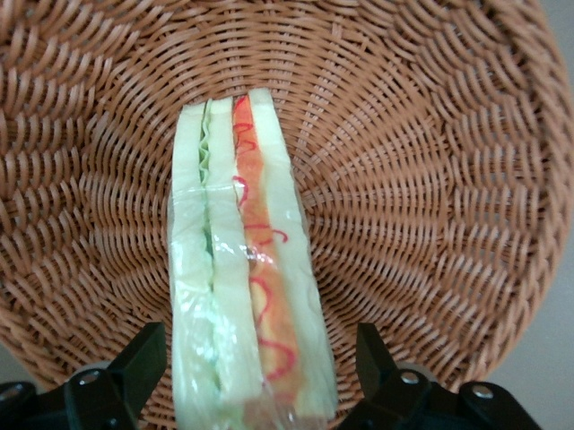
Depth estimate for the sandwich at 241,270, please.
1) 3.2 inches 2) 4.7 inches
2) 4.7 inches
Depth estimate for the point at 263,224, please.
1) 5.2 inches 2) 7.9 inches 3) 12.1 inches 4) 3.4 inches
1) 5.2 inches
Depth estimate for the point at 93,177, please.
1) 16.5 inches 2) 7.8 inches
2) 7.8 inches
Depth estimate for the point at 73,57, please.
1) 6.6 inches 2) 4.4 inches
1) 6.6 inches
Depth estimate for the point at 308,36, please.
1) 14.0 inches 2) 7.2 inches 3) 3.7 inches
2) 7.2 inches
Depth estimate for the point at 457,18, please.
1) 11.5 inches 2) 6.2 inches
2) 6.2 inches
